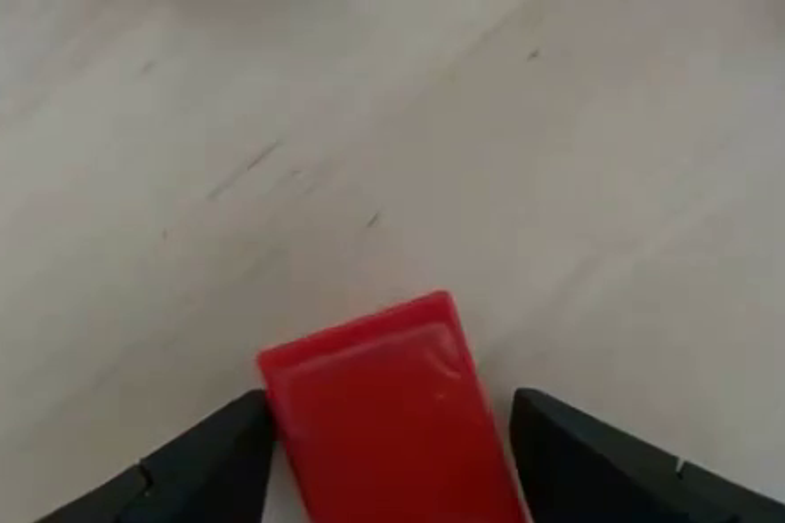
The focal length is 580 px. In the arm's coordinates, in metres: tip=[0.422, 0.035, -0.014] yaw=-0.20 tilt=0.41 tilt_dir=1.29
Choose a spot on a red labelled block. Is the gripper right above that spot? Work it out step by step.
Red labelled block: pixel (385, 420)
Where the gripper would land: (399, 415)
Gap right in the image ≈ -0.005 m
Gap up in the image ≈ 0.002 m
Image right, in the arm's axes = (cos(yaw), sin(yaw)) = (cos(-0.20), sin(-0.20)) = (0.980, -0.199)
Image up, in the arm's axes = (-sin(yaw), cos(yaw)) = (0.199, 0.980)
Move = gap right × image right + gap up × image up = -0.005 × (0.980, -0.199) + 0.002 × (0.199, 0.980) = (-0.005, 0.003) m
Goal = tip + move = (0.422, 0.035) + (-0.005, 0.003) = (0.417, 0.038) m
Distance to move = √((-0.005)² + 0.003²) = 0.006 m
Lined up (within 0.02 m)? 0.006 < 0.02, so yes
